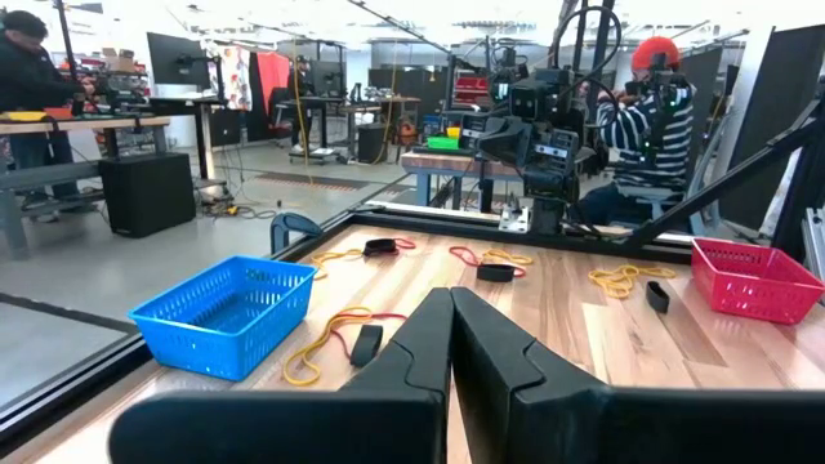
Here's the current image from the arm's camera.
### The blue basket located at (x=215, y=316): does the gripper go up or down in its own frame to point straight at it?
Move the gripper down.

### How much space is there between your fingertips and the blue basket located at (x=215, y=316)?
Distance is 0.417 m.

